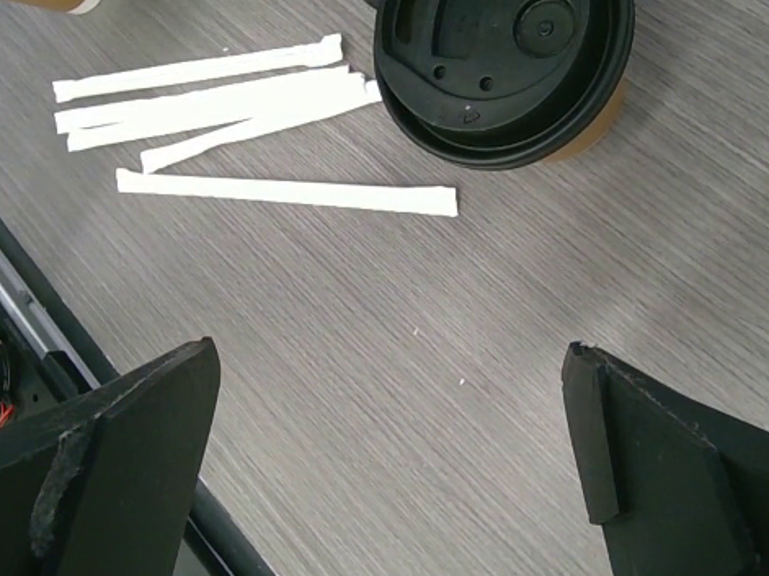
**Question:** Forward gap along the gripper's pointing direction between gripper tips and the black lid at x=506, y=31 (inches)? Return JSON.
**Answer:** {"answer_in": 4.2}

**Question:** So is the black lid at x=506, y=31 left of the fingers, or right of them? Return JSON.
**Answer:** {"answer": "right"}

